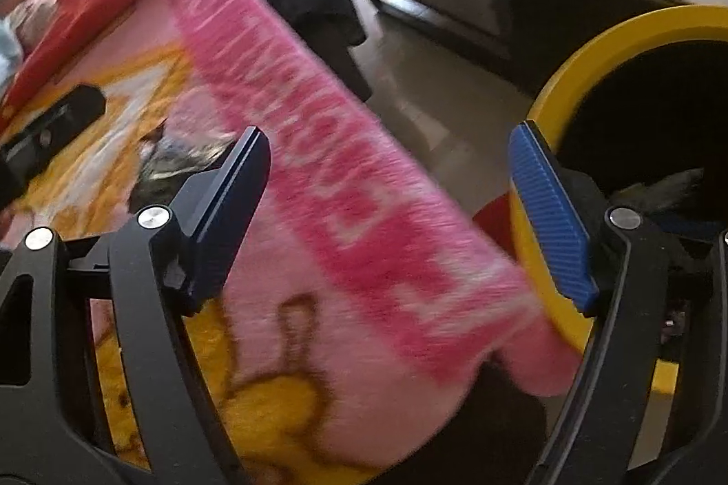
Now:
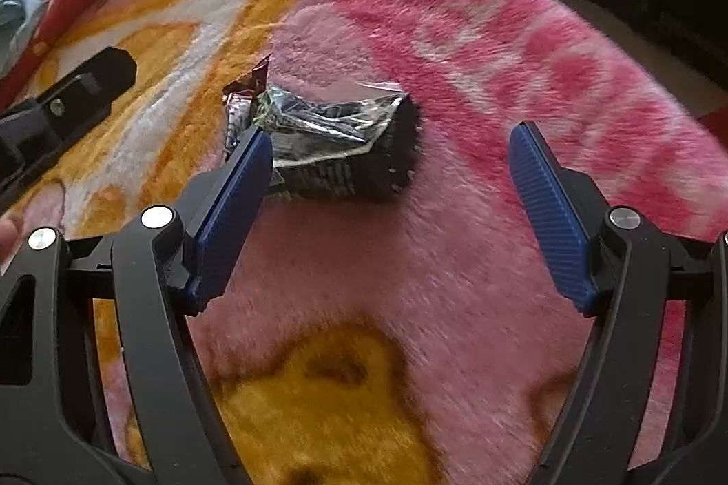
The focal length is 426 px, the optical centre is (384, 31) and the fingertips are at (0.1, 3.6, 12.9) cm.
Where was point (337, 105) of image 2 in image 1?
[199, 146]
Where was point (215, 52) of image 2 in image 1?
[138, 117]
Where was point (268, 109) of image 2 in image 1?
[160, 149]
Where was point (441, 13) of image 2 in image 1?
[263, 92]
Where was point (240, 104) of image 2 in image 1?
[146, 149]
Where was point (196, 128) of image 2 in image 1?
[125, 165]
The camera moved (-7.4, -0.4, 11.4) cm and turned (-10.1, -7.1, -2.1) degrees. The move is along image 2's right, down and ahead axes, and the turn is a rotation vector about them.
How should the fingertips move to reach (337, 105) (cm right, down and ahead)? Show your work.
Same point in image 1: (199, 146)
Lens distortion: too large to triangulate
Depth by eye ~ 17.2 cm
Right of the camera = (x - centre x) * depth / focal length = (337 - 384) * 17.2 / 426 = -1.9 cm
Down from the camera = (y - centre y) * depth / focal length = (105 - 31) * 17.2 / 426 = 3.0 cm
From the fingertips = (right, down, depth) - fingertips = (-1.9, 3.0, 17.2) - (0.1, 3.6, 12.9) = (-2.0, -0.6, 4.3) cm
Between the fingers? no
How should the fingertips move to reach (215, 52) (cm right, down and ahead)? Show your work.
Same point in image 1: (138, 117)
Lens distortion: too large to triangulate
Depth by eye ~ 24.3 cm
Right of the camera ~ -10.2 cm
Down from the camera ~ 1.3 cm
From the fingertips = (right, down, depth) - fingertips = (-10.2, 1.3, 24.3) - (0.1, 3.6, 12.9) = (-10.3, -2.3, 11.4) cm
Between the fingers? no
